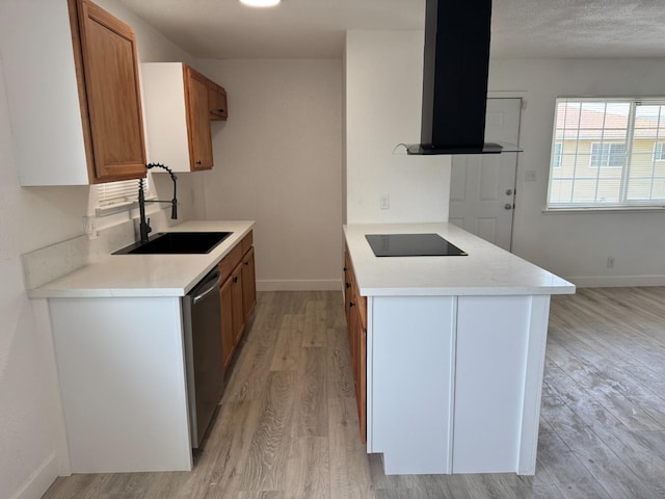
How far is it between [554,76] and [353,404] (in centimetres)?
385

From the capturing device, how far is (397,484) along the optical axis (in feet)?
6.60

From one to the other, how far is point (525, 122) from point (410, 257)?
2.97m

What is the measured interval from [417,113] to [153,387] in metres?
2.66

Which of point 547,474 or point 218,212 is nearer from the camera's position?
point 547,474

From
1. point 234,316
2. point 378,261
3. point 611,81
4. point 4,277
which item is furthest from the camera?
point 611,81

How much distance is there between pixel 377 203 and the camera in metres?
3.63

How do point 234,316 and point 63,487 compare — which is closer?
point 63,487

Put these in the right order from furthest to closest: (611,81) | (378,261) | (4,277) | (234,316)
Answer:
1. (611,81)
2. (234,316)
3. (378,261)
4. (4,277)

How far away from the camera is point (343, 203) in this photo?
4.27 m

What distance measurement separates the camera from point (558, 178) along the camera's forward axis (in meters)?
4.76

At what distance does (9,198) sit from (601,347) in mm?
3833

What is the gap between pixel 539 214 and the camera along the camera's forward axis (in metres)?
4.79

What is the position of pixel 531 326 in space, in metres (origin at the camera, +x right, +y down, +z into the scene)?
(0.86, 0.33, 1.94)

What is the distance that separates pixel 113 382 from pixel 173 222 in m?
1.83

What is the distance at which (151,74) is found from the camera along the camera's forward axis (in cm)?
300

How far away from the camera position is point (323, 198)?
4703 mm

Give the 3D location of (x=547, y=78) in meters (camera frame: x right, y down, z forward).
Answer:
(2.15, -1.71, 4.50)

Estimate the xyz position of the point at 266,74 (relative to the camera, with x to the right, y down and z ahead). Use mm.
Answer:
(-650, -1725, 4430)

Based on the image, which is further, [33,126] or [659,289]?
[659,289]

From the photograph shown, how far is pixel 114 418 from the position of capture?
6.70ft

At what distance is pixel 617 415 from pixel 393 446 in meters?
1.41

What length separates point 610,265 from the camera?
16.1 feet
